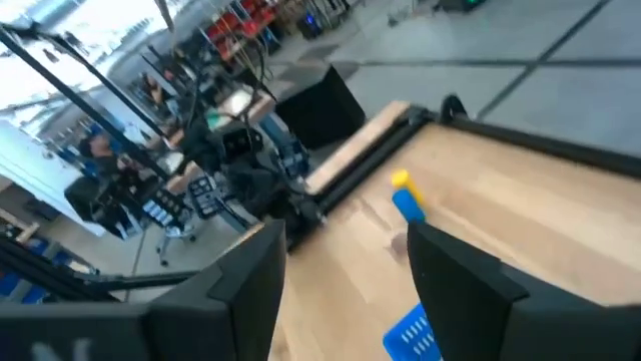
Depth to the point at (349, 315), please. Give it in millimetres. Its depth is about 477 mm.
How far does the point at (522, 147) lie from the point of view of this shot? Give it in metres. Roughly 0.489 m from the viewpoint.
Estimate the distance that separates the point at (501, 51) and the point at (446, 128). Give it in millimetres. I get 2069 mm.
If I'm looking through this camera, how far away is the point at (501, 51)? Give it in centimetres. Close to 225.6 cm.
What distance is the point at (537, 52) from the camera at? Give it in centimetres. Depth: 199.8 cm.
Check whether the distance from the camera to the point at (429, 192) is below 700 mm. Yes
